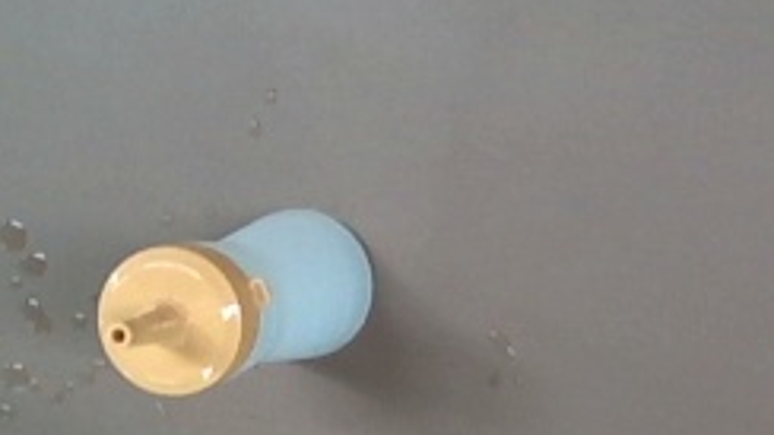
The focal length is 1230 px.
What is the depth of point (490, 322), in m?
0.59
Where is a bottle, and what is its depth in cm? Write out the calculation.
Location: (191, 312)
Endpoints: (218, 242), (253, 364)
Size in pixels = √((253 - 218)² + (364 - 242)²) = 127 px
Actual size ≈ 4.7 cm
Depth = focal length · actual size / size in pixels = 1230 · 4.7 / 127 = 45.5 cm
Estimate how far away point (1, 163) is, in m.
0.60
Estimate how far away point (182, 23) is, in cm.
57.8
